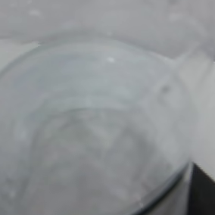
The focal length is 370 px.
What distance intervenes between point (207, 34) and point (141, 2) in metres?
0.070

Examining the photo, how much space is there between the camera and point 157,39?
33.9 centimetres

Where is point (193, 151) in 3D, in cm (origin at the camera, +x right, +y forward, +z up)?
(5.8, 25.7, -3.0)

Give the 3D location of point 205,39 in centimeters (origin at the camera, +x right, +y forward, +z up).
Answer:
(9.1, 34.7, 6.3)

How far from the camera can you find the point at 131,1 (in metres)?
0.328

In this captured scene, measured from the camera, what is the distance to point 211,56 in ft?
1.153

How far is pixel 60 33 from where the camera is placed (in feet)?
1.120

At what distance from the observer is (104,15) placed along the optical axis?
1.086ft

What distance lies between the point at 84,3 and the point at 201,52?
0.381 ft

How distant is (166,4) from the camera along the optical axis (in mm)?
331

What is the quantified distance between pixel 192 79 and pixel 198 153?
3.32 inches

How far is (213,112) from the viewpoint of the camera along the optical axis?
28.9cm

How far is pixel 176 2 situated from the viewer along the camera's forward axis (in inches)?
13.02

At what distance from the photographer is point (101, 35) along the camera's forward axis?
338 millimetres

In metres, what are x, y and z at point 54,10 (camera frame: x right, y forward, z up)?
(-0.049, 0.333, 0.088)
